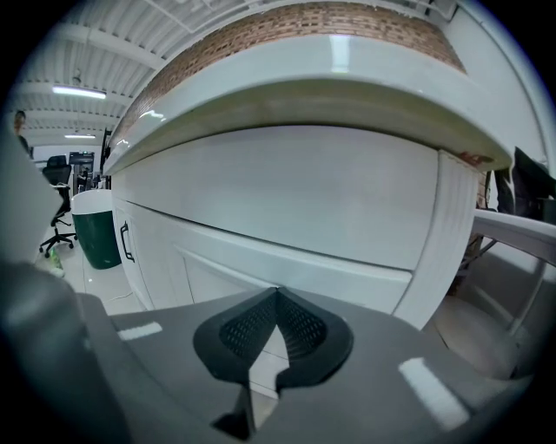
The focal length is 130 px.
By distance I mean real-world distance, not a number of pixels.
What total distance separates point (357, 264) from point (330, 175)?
2.90 inches

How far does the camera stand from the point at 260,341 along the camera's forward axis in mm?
80

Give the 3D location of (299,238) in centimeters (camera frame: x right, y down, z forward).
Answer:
(1.6, 1.3, 10.4)

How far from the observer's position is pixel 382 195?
0.242 feet

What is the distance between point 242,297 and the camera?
90 mm

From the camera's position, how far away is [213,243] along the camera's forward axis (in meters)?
0.12

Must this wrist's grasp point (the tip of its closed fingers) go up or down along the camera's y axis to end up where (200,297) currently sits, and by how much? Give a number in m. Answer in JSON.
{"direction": "down", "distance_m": 0.052}

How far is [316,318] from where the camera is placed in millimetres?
64

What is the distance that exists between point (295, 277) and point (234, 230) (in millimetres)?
71

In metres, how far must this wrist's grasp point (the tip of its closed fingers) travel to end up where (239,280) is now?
0.04

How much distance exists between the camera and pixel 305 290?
10.5cm

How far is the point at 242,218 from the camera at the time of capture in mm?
104

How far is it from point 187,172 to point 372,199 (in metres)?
0.17

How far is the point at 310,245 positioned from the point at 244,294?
0.215 feet

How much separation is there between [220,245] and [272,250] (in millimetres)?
54

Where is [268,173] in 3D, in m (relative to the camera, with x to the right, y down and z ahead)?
(-0.007, -0.037, 0.093)

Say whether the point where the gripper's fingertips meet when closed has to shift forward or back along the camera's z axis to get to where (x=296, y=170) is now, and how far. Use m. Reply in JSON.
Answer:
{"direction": "back", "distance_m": 0.018}

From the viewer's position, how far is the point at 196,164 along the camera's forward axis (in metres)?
0.11

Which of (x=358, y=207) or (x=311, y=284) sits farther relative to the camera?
(x=311, y=284)

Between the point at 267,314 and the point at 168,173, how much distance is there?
0.19 metres

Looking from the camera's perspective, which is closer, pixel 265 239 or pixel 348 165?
pixel 348 165

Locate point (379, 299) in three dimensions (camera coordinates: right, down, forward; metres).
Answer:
(0.087, 0.068, 0.088)

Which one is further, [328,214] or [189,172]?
[189,172]

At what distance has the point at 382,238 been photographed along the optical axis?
0.293 ft

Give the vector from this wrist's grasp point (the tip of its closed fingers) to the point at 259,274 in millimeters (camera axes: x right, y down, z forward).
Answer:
(-11, -5, 8)
